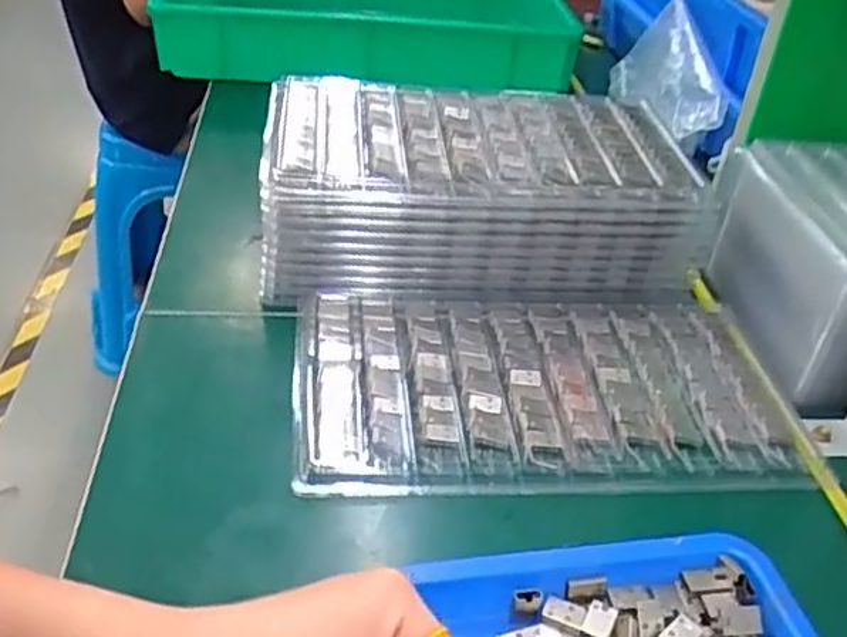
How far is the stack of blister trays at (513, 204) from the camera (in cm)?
61.8
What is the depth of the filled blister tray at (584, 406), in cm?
51.4
